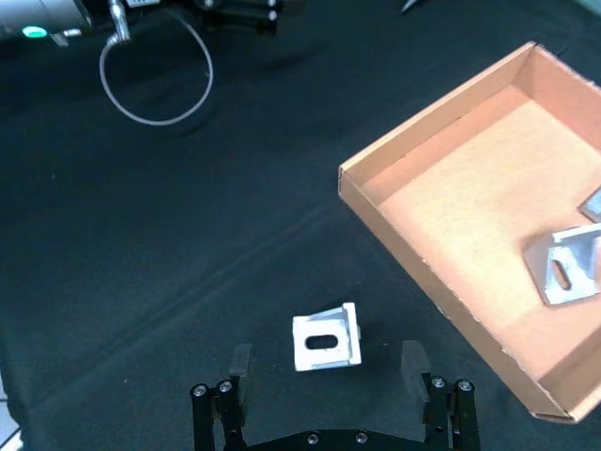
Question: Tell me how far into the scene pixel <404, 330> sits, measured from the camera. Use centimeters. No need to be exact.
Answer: 25 cm

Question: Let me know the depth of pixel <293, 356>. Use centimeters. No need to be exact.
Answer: 25 cm

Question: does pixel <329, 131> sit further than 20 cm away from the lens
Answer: yep

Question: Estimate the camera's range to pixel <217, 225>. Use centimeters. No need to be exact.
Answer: 29 cm

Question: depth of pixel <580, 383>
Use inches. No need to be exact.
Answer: 8 in

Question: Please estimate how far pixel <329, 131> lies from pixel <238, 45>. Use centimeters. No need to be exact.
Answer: 14 cm

